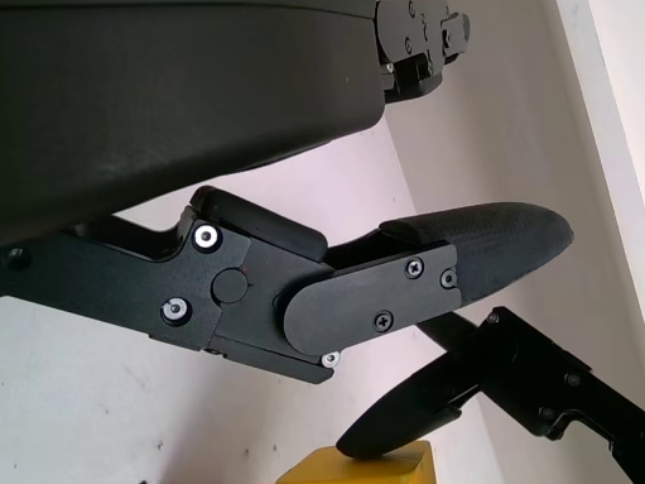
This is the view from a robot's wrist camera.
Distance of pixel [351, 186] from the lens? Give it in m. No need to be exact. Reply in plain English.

From the lens, pixel [351, 186] is about 0.41 metres away.

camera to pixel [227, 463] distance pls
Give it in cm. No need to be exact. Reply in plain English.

In camera coordinates, pixel [227, 463] has a depth of 22 centimetres.

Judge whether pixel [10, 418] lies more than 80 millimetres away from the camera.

yes

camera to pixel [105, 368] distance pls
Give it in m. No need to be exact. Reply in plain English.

The depth of pixel [105, 368] is 0.18 metres.

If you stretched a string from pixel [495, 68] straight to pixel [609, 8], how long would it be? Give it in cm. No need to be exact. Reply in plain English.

The distance of pixel [495, 68] from pixel [609, 8] is about 11 centimetres.

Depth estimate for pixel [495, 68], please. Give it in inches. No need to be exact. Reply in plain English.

In this image, the depth of pixel [495, 68] is roughly 19 inches.

